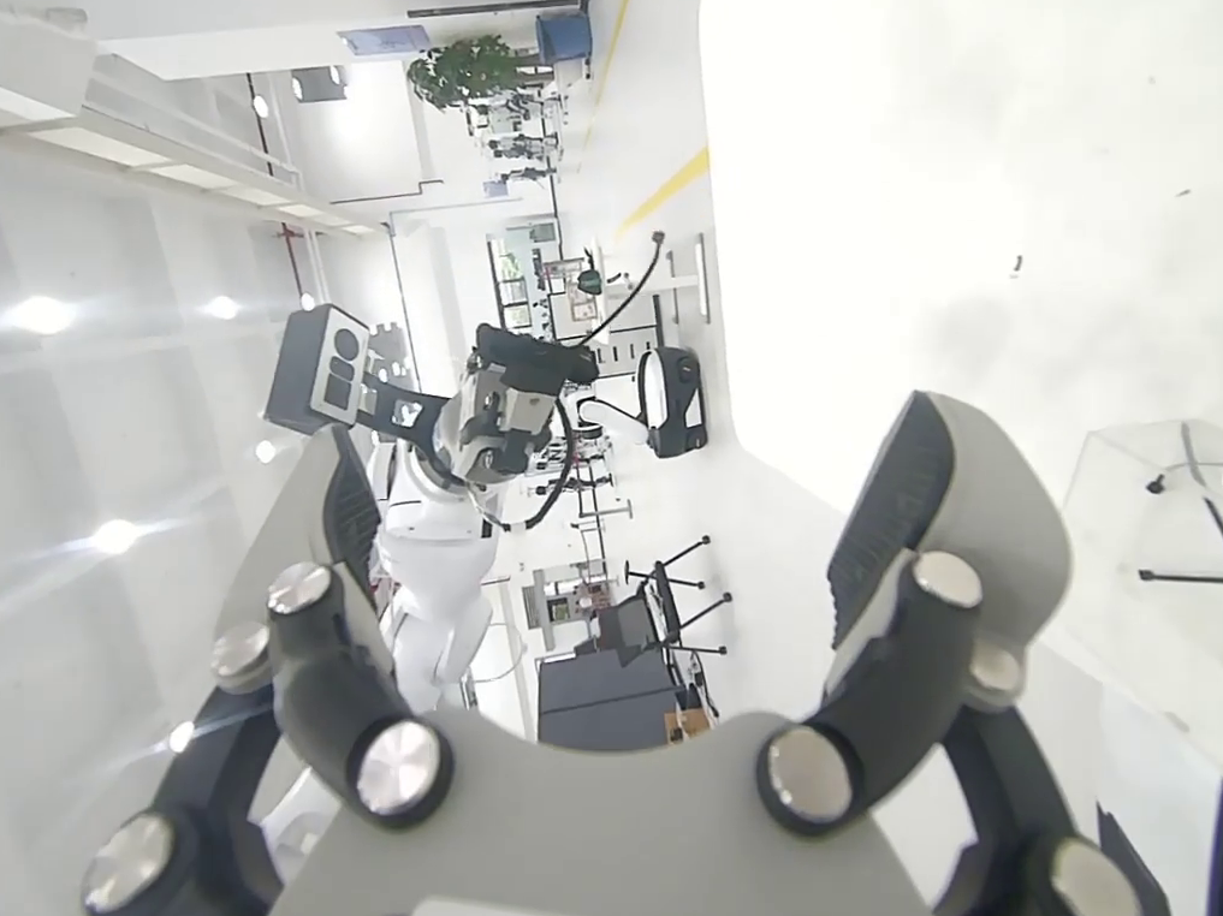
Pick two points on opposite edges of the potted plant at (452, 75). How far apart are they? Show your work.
True span ≈ 106.1 cm
Opposite edges: (414, 87), (520, 55)
Span in the image = sqrt((520 - 414)^2 + (87 - 55)^2) = 111 px
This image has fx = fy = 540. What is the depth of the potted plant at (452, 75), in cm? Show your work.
Distance from the camera = focal length * true span / span in the image = 540 * 106.1 / 111 = 516.2 cm
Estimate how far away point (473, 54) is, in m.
4.807
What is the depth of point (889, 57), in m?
0.352
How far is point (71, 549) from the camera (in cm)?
410.3
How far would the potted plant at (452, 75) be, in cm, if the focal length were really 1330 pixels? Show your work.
Distance from the camera = focal length * true span / span in the image = 1330 * 106.1 / 111 = 1271.3 cm
